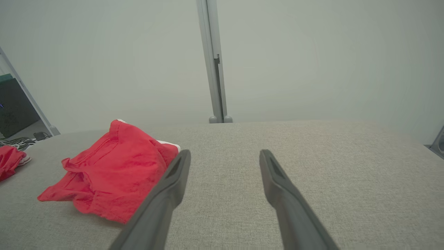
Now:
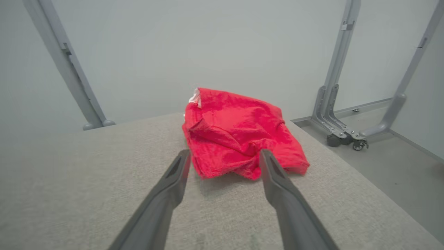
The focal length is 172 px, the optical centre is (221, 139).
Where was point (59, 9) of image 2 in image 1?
[221, 29]
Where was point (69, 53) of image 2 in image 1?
[218, 62]
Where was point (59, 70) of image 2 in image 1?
[207, 74]
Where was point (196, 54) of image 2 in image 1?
[320, 68]
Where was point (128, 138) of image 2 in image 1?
[280, 136]
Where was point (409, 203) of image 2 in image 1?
out of view
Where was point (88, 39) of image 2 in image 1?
[235, 52]
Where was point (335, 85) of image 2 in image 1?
out of view
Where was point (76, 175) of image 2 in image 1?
[257, 155]
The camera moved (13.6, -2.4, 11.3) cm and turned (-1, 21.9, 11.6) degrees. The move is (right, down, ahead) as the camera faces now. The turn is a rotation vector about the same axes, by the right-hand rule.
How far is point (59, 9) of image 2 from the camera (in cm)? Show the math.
Match in image 1: (221, 29)
Lens distortion: too large to triangulate
Estimated depth ≈ 43.9 cm
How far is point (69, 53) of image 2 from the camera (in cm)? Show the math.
Match in image 1: (218, 62)
Lens distortion: too large to triangulate
Estimated depth ≈ 50.4 cm
